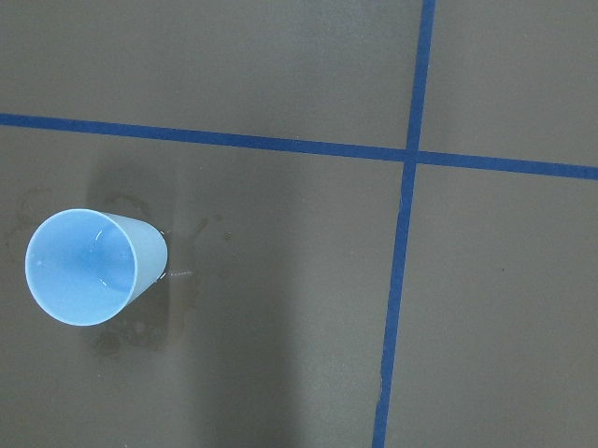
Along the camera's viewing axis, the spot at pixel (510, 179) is 342 millimetres out.
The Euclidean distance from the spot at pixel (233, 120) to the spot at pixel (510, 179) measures 228 millimetres.
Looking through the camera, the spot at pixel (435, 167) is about 346 millimetres away.
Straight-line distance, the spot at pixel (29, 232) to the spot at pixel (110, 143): 107 millimetres.
